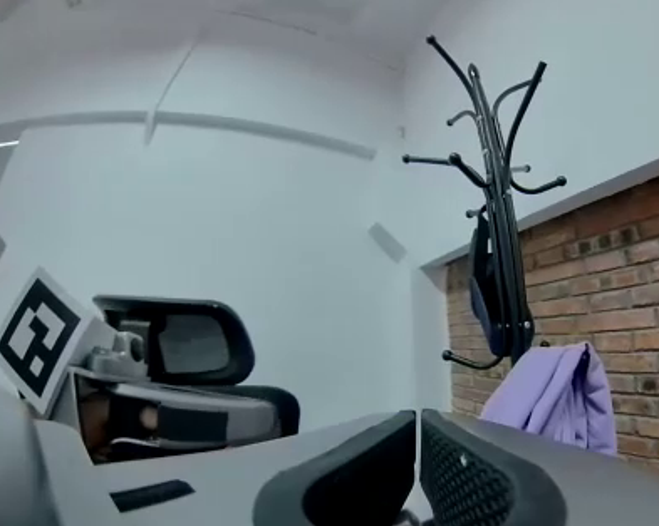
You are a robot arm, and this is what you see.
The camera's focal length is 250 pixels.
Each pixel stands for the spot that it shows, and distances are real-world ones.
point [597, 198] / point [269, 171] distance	1369 millimetres
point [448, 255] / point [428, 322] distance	347 millimetres
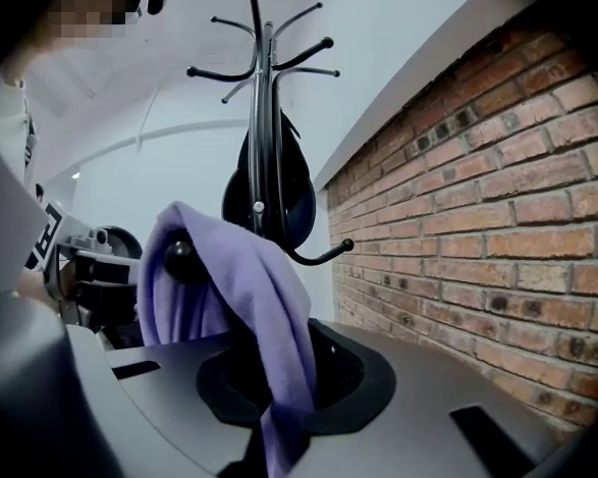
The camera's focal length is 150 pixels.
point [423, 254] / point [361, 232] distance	317 millimetres
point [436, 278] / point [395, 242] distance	181 millimetres
